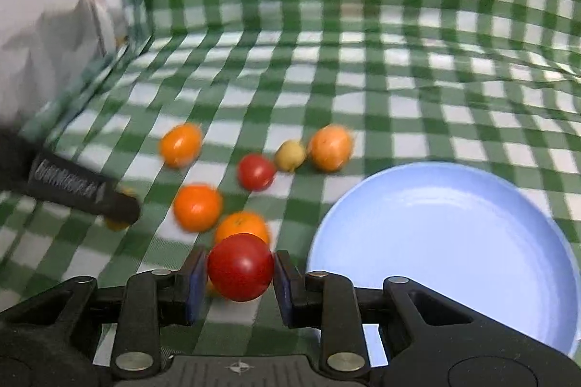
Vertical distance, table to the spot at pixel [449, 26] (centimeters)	2.1
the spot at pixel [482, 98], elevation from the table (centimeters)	0.0
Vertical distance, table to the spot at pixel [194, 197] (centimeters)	2.2
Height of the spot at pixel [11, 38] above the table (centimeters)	12.9
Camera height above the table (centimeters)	21.7
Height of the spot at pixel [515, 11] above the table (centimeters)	6.6
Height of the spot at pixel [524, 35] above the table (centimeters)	3.0
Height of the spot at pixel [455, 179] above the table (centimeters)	1.8
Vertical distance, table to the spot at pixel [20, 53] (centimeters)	10.7
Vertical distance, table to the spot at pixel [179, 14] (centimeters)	3.6
